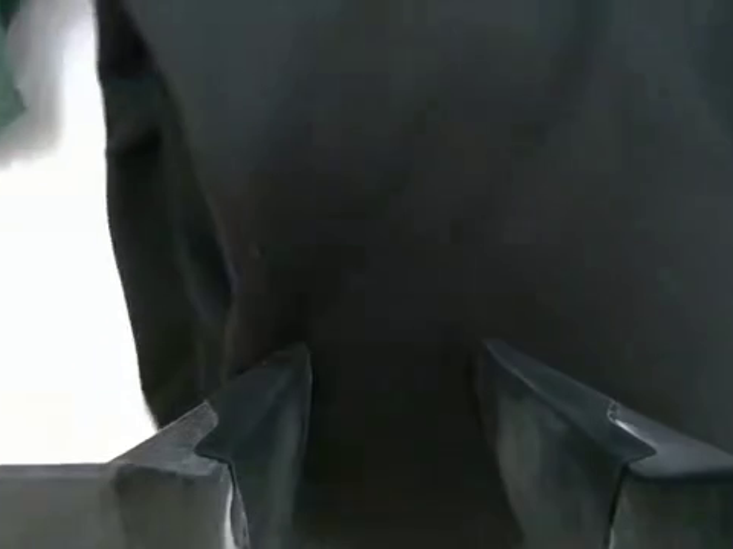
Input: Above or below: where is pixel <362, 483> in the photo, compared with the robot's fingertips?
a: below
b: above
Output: a
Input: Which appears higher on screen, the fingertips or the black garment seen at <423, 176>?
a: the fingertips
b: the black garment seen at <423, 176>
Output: b
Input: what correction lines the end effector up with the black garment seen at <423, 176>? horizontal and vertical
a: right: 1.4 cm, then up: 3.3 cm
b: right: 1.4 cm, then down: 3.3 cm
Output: a
